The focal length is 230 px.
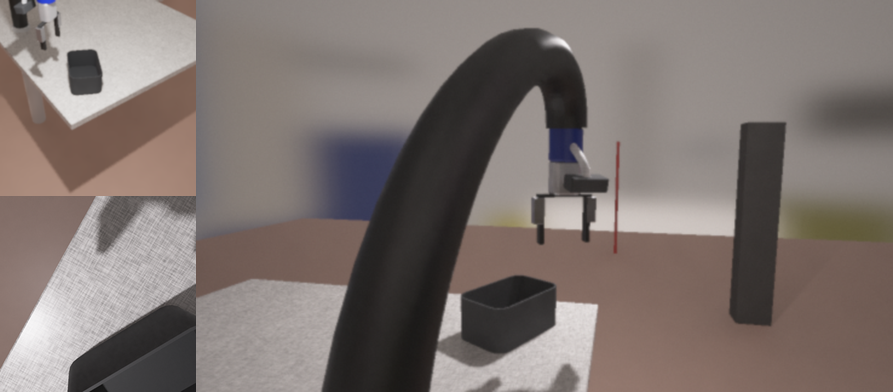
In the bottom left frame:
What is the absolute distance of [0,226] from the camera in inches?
35.46

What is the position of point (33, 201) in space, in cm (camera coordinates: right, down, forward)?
(-25.7, -36.9, 89.6)

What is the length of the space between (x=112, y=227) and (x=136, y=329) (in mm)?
128

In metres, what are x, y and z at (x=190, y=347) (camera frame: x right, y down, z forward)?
(0.123, 0.072, 0.316)

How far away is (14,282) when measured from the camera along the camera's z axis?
944mm

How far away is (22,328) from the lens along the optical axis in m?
0.980

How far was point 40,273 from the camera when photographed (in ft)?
3.105

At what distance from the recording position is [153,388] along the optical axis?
1.054 ft

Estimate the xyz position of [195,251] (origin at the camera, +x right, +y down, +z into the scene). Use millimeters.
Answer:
(122, -53, 297)

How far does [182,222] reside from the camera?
0.948 ft

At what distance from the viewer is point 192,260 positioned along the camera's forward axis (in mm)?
298

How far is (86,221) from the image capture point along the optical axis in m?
0.278

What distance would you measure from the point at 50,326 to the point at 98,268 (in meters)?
0.097

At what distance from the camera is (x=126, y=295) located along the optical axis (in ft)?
0.980
